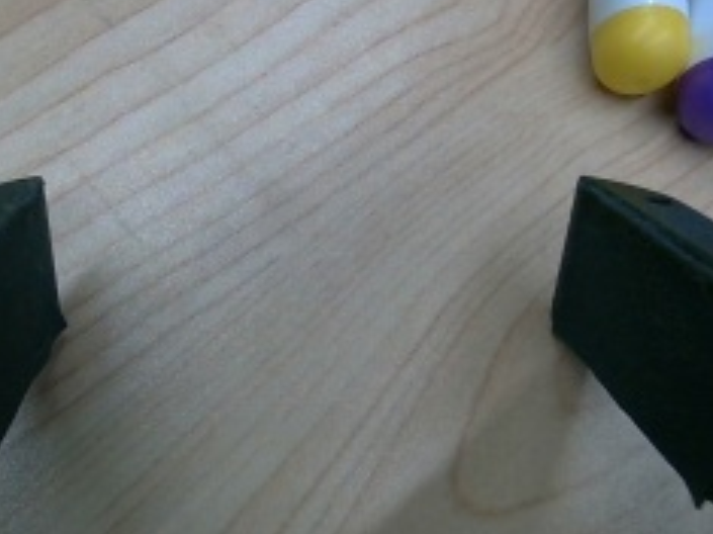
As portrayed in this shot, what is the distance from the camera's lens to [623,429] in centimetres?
10.2

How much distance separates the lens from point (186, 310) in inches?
3.90

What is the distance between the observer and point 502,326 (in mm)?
105

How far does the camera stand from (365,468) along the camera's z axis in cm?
9.4

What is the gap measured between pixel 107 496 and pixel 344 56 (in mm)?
84

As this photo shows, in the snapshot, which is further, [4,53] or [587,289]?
[4,53]

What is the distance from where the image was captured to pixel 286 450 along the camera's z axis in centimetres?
9.4

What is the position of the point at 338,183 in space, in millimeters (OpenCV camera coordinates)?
(-3, -14, 111)

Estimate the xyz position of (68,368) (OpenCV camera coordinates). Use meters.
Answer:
(-0.043, 0.015, 0.093)

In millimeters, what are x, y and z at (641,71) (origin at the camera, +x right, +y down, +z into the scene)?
(47, -33, 116)

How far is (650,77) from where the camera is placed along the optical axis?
11.6cm

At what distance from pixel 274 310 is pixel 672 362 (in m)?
0.053

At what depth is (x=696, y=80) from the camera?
0.376 feet

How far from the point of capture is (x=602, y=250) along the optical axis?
8.5 cm

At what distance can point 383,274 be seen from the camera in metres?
0.106

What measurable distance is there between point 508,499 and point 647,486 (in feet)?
0.065

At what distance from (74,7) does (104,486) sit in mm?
87

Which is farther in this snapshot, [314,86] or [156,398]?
[314,86]

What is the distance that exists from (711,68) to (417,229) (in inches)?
2.13

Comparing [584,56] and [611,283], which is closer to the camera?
[611,283]
